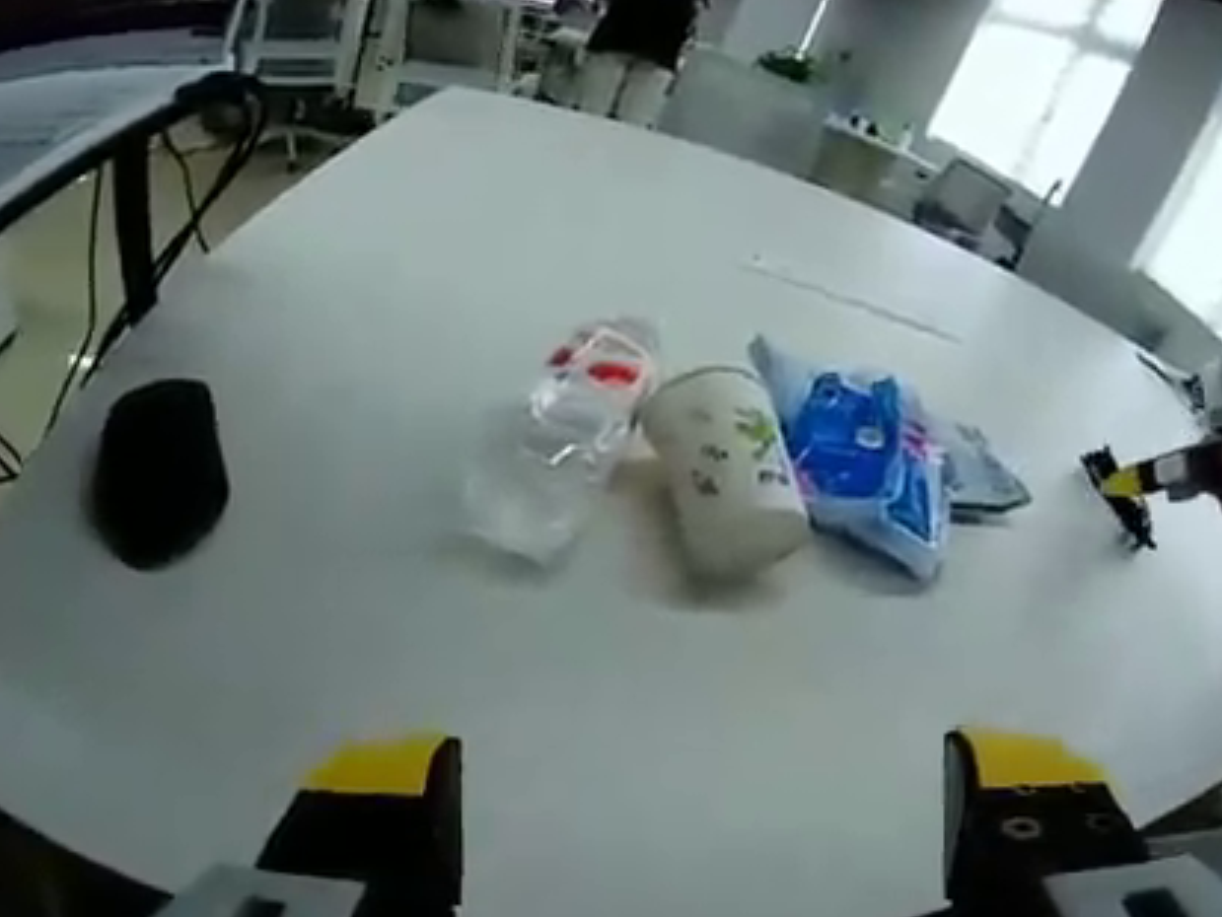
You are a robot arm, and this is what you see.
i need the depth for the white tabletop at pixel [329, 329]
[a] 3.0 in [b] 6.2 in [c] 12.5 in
c
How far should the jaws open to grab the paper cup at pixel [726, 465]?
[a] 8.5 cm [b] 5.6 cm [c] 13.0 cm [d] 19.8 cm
b
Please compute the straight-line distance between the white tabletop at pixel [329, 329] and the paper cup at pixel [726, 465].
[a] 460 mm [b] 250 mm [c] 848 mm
b
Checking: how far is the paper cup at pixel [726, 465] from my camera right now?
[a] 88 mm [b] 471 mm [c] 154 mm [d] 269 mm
d
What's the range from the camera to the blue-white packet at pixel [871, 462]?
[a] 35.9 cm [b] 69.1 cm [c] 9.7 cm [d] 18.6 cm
a
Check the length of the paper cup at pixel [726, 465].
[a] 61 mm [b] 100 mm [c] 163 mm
b
